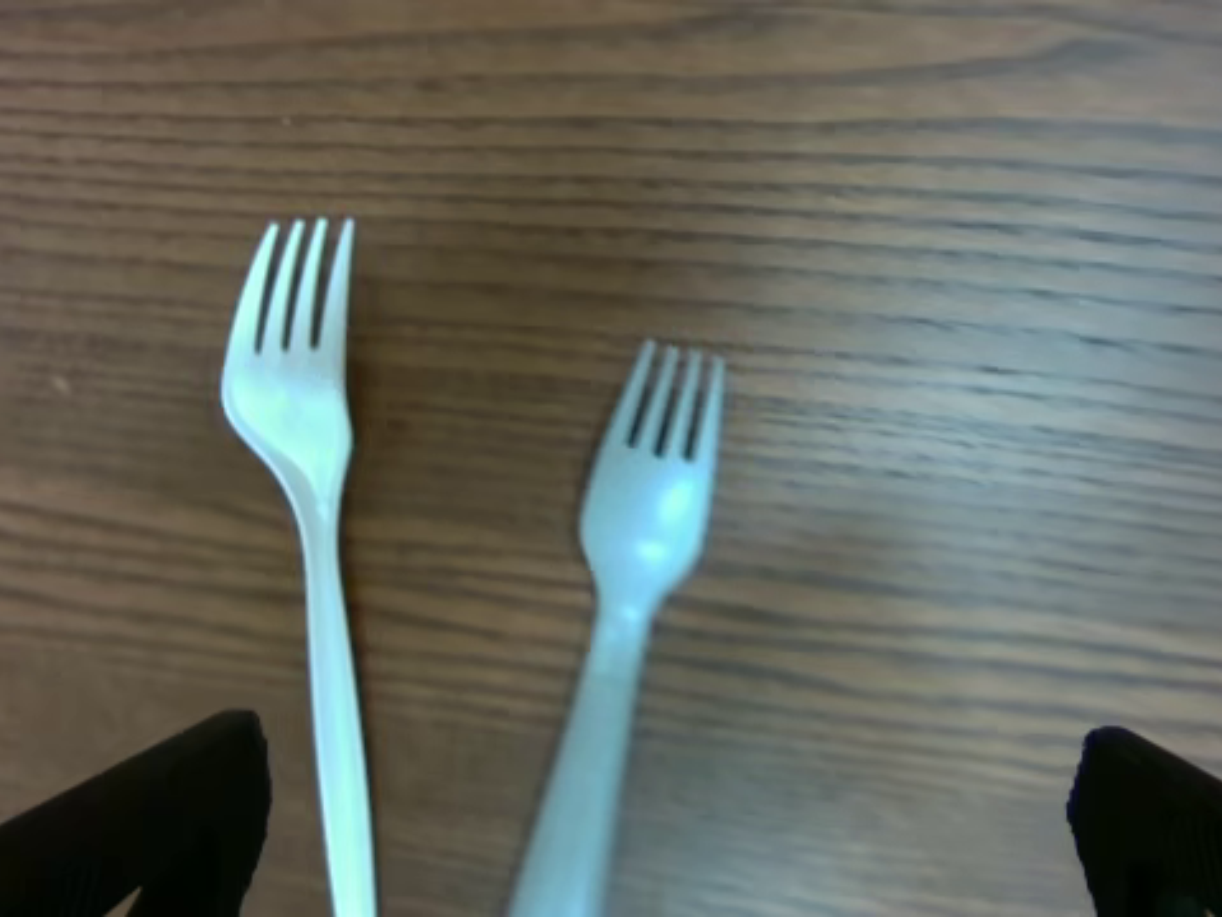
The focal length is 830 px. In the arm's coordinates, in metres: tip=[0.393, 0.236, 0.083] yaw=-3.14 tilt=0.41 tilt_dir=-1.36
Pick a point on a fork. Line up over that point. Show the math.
Fork: pixel (647, 505)
Where the gripper would land: (705, 591)
Gap right in the picture ≈ -0.012 m
Gap up in the picture ≈ 0.020 m
Picture right, in the arm's axes = (cos(yaw), sin(yaw)) = (cos(-3.14), sin(-3.14)) = (-1.000, -0.002)
Picture up, in the arm's axes = (-sin(yaw), cos(yaw)) = (0.002, -1.000)
Move = gap right × picture right + gap up × picture up = -0.012 × (-1.000, -0.002) + 0.020 × (0.002, -1.000) = (0.012, -0.020) m
New position = tip + move = (0.393, 0.236) + (0.012, -0.020) = (0.405, 0.216) m
Distance to move = √(0.012² + (-0.020)²) = 0.023 m
Lined up to begin with (within 0.02 m)? 0.023 ≥ 0.02, so no
